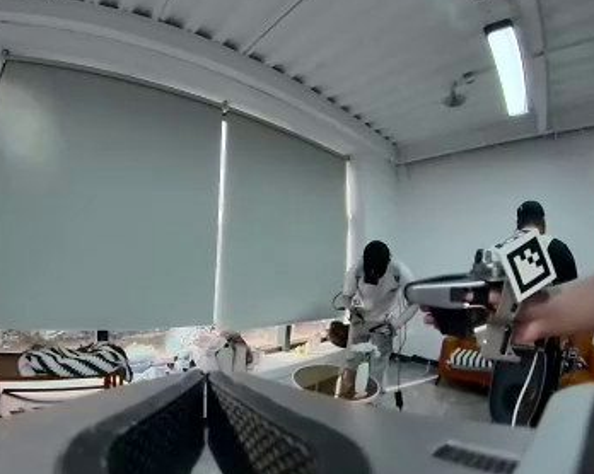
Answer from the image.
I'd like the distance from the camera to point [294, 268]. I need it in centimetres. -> I'd estimate 248.6 cm.
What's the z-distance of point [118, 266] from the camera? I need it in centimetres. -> Estimated at 134.4 cm.
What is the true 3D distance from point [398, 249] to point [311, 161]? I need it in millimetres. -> roughly 1862 mm
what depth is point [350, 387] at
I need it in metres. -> Depth: 1.689 m.
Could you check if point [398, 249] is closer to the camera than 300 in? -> yes
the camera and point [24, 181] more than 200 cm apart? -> no
